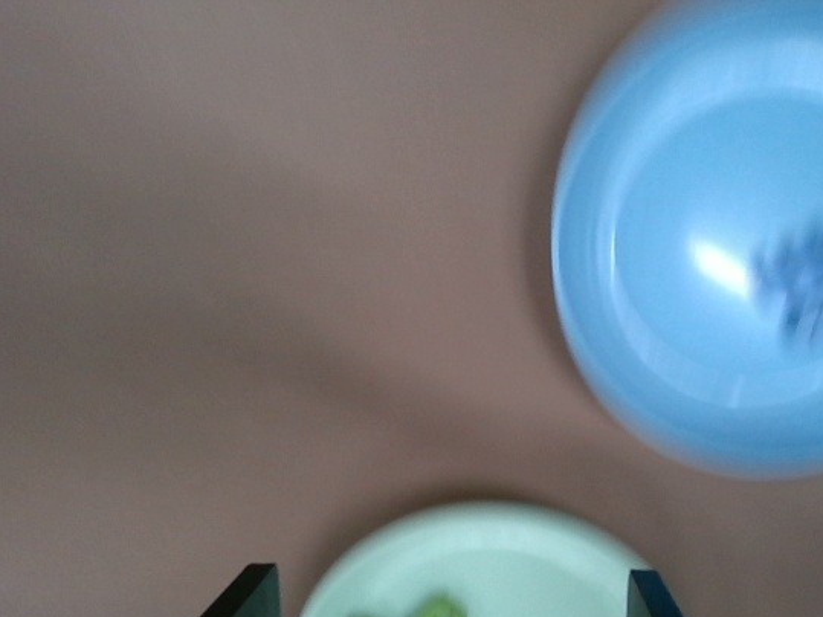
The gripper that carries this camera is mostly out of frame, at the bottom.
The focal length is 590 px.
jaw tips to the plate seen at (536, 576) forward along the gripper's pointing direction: 4.3 in
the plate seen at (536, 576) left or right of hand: right
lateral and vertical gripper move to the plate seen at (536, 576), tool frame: 1.2 in to the right, 1.7 in down
